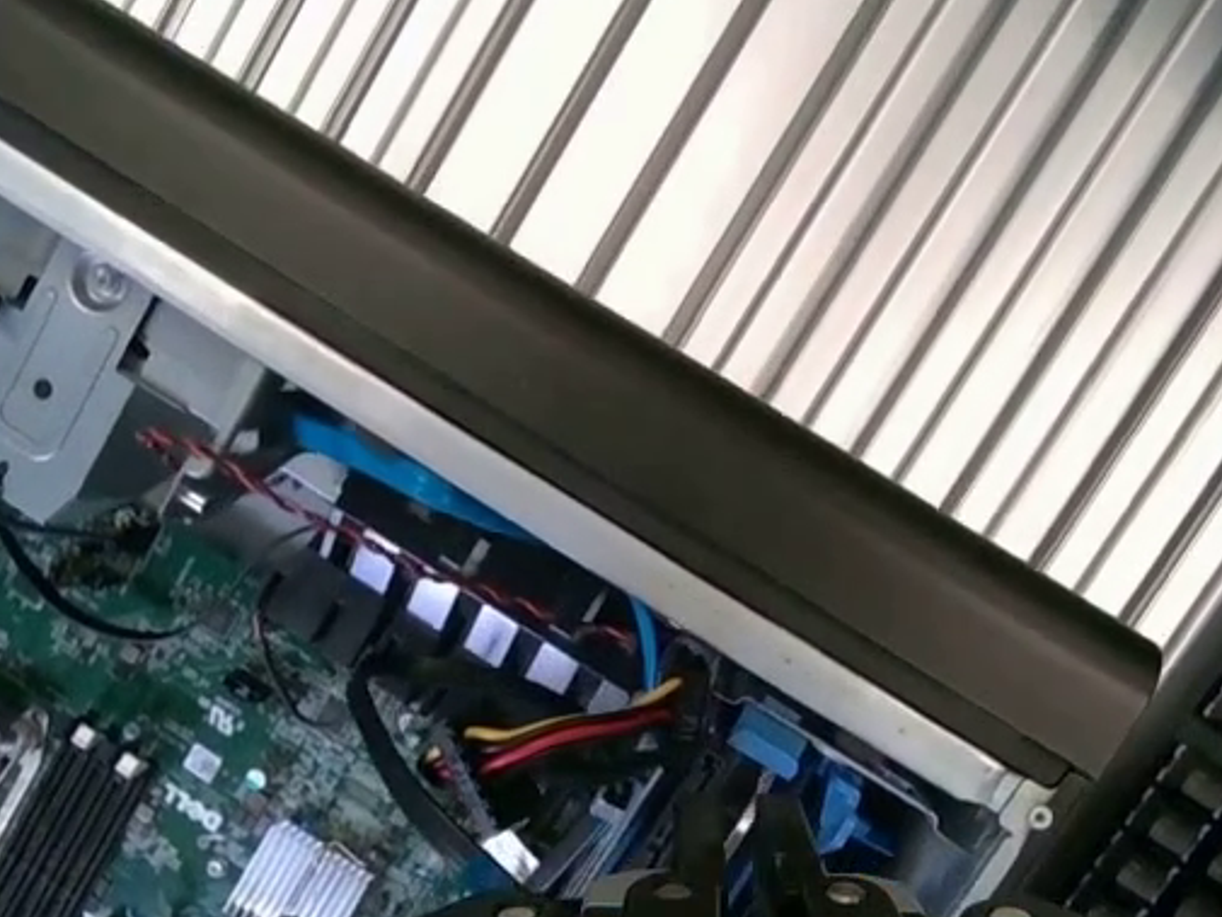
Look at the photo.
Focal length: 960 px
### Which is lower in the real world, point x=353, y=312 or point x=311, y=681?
point x=311, y=681

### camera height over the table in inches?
15

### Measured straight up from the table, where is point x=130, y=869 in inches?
1

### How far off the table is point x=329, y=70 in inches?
0

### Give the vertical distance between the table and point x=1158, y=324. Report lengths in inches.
0

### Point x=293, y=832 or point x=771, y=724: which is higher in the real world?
point x=771, y=724

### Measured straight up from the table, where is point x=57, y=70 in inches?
7

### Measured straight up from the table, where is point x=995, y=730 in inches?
7

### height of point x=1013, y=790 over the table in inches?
7

